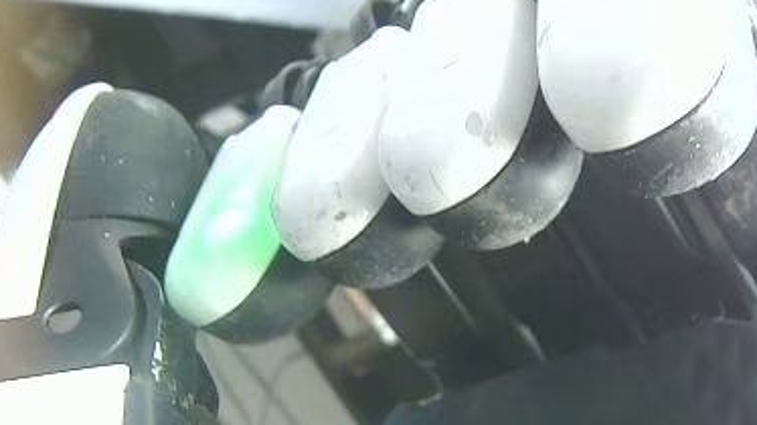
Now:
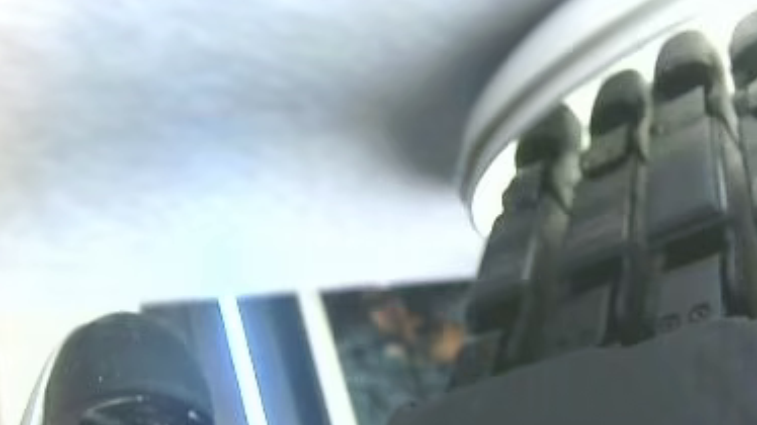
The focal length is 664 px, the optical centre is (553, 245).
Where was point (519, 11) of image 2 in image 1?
out of view
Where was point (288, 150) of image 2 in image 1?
out of view
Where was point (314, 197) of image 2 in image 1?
out of view
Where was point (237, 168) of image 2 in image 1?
out of view
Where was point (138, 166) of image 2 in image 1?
out of view
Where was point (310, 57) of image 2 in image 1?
out of view
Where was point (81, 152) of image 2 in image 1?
out of view
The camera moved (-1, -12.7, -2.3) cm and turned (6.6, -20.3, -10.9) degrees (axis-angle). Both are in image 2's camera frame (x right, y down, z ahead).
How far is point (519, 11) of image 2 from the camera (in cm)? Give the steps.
Same point in image 1: out of view, so can't triangulate
Depth by eye ~ 19.0 cm
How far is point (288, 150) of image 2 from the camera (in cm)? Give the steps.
Same point in image 1: out of view, so can't triangulate
Depth by eye ~ 21.9 cm
